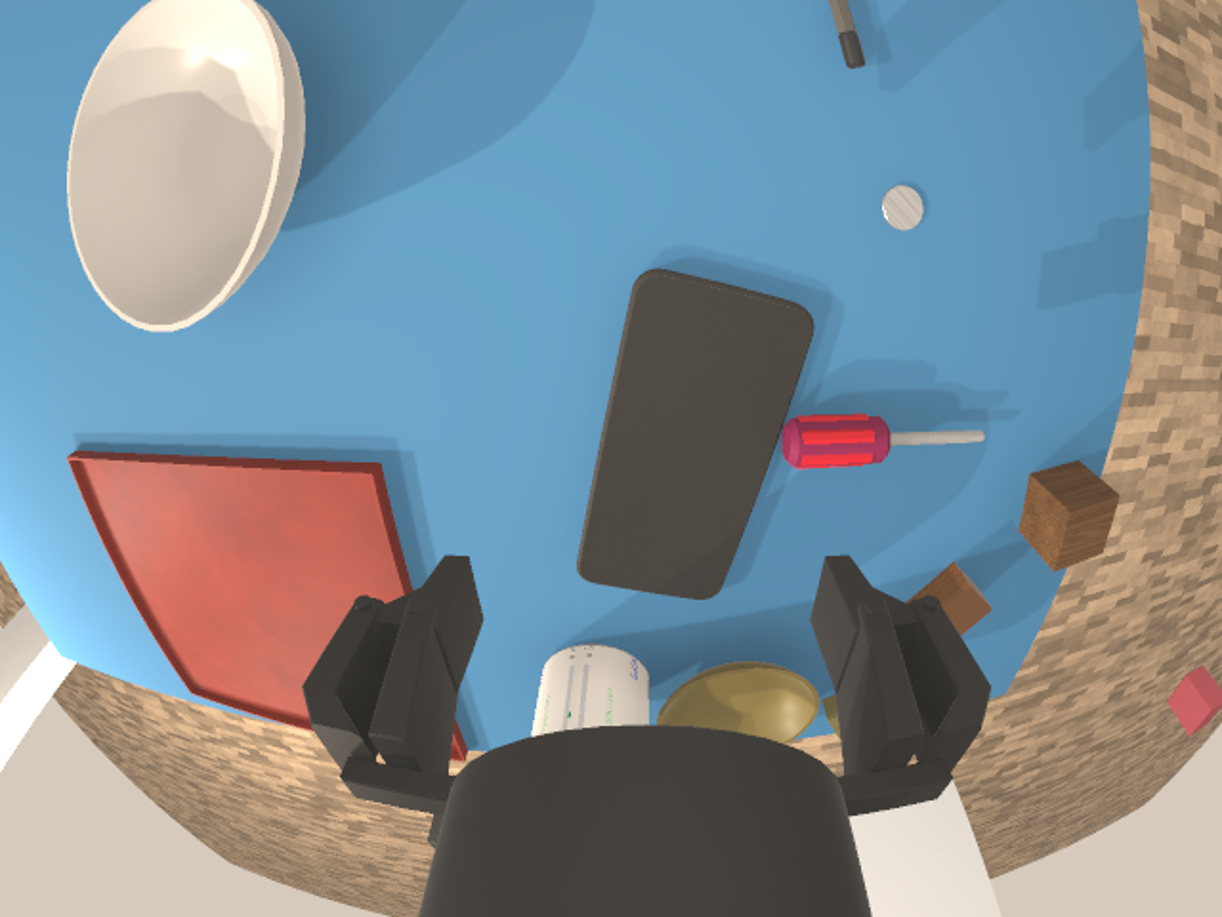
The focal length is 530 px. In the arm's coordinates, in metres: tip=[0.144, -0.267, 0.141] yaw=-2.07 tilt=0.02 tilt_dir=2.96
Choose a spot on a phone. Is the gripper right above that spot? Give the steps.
Phone: pixel (688, 432)
Going straight down, the gripper lands at: (645, 434)
Error right in the picture: about 0.019 m
Error up in the picture: about 0.001 m
Picture right, in the arm's axes = (cos(yaw), sin(yaw)) = (cos(-2.07), sin(-2.07)) = (-0.479, -0.878)
Picture up, in the arm's axes = (-sin(yaw), cos(yaw)) = (0.878, -0.479)
Move = error right * picture right + error up * picture up = 0.019 * (-0.479, -0.878) + 0.001 * (0.878, -0.479) = (-0.008, -0.017) m
Target = tip + move = (0.144, -0.267) + (-0.008, -0.017) = (0.136, -0.284) m
Distance to move = sqrt((-0.008)^2 + (-0.017)^2) = 0.019 m
Lined up (within 0.02 m)? 0.019 < 0.02, so yes
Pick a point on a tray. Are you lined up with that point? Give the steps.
Tray: pixel (245, 564)
Going straight down, the gripper lands at: (645, 434)
Error right in the picture: about -0.260 m
Error up in the picture: about -0.089 m
Picture right, in the arm's axes = (cos(yaw), sin(yaw)) = (cos(-2.07), sin(-2.07)) = (-0.479, -0.878)
Picture up, in the arm's axes = (-sin(yaw), cos(yaw)) = (0.878, -0.479)
Move = error right * picture right + error up * picture up = -0.260 * (-0.479, -0.878) + (-0.089) * (0.878, -0.479) = (0.046, 0.271) m
Target = tip + move = (0.144, -0.267) + (0.046, 0.271) = (0.190, 0.004) m
Distance to move = sqrt(0.046^2 + 0.271^2) = 0.275 m
Lined up (within 0.02 m)? 0.275 >= 0.02, so no
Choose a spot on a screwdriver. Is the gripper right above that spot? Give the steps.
Screwdriver: pixel (852, 440)
Going straight down, the gripper lands at: (645, 434)
Error right in the picture: about 0.088 m
Error up in the picture: about 0.004 m
Picture right, in the arm's axes = (cos(yaw), sin(yaw)) = (cos(-2.07), sin(-2.07)) = (-0.479, -0.878)
Picture up, in the arm's axes = (-sin(yaw), cos(yaw)) = (0.878, -0.479)
Move = error right * picture right + error up * picture up = 0.088 * (-0.479, -0.878) + 0.004 * (0.878, -0.479) = (-0.039, -0.079) m
Target = tip + move = (0.144, -0.267) + (-0.039, -0.079) = (0.105, -0.346) m
Distance to move = sqrt((-0.039)^2 + (-0.079)^2) = 0.088 m
Lined up (within 0.02 m)? 0.088 >= 0.02, so no
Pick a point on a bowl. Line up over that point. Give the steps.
Bowl: pixel (745, 702)
Going straight down, the gripper lands at: (645, 434)
Error right in the picture: about 0.065 m
Error up in the picture: about -0.195 m
Picture right, in the arm's axes = (cos(yaw), sin(yaw)) = (cos(-2.07), sin(-2.07)) = (-0.479, -0.878)
Picture up, in the arm's axes = (-sin(yaw), cos(yaw)) = (0.878, -0.479)
Move = error right * picture right + error up * picture up = 0.065 * (-0.479, -0.878) + (-0.195) * (0.878, -0.479) = (-0.202, 0.036) m
Target = tip + move = (0.144, -0.267) + (-0.202, 0.036) = (-0.058, -0.231) m
Distance to move = sqrt((-0.202)^2 + 0.036^2) = 0.205 m
Lined up before moving (within 0.02 m)? 0.205 >= 0.02, so no
